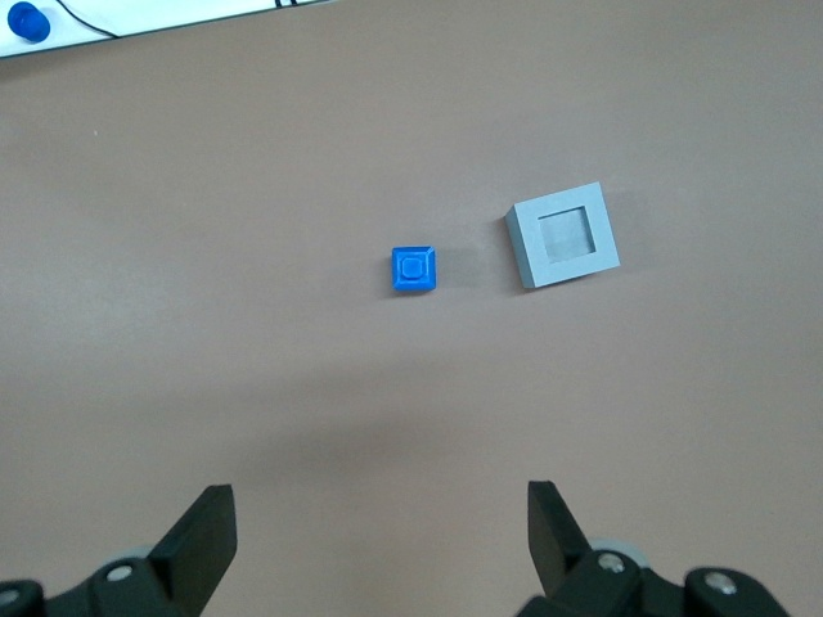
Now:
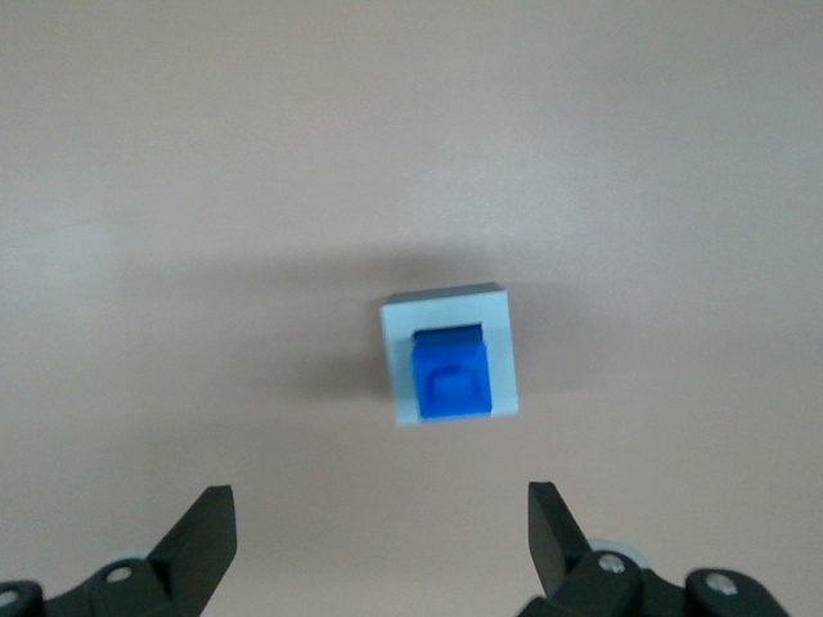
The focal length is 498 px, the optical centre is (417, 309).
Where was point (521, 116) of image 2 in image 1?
[585, 79]
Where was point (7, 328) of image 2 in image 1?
[221, 275]
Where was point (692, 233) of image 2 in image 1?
[718, 145]
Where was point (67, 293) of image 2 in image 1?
[265, 243]
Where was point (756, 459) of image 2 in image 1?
[796, 307]
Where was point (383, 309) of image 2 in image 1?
[518, 206]
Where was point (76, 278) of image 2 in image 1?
[272, 231]
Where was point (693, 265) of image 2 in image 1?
[723, 167]
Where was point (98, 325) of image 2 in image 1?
[289, 265]
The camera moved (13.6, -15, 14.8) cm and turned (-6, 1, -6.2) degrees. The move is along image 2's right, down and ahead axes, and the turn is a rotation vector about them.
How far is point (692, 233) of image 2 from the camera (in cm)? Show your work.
In image 1: (718, 145)
Lens distortion: small
With the camera's turn undone = (718, 145) rotated by (6, -1, 6.2) degrees = (736, 122)
Parallax in y = 122 - 233 = -111 px
Pixels from centre = 122 - 309 = -187 px
Depth = (focal length × move down - pixels from centre × move ahead) / parallax = (498 × (-15) - (-187) × 14.8) / (-111) = (-7470 - (-2767.6)) / (-111) = -4702.4 / (-111) = 42.4 cm
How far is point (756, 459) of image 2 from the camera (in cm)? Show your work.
In image 1: (796, 307)
Lens distortion: small
With the camera's turn undone = (796, 307) rotated by (6, -1, 6.2) degrees = (784, 295)
Parallax in y = 295 - 459 = -164 px
Pixels from centre = 295 - 309 = -14 px
Depth = (focal length × move down - pixels from centre × move ahead) / parallax = (498 × (-15) - (-14) × 14.8) / (-164) = (-7470 - (-207.2)) / (-164) = -7262.8 / (-164) = 44.3 cm
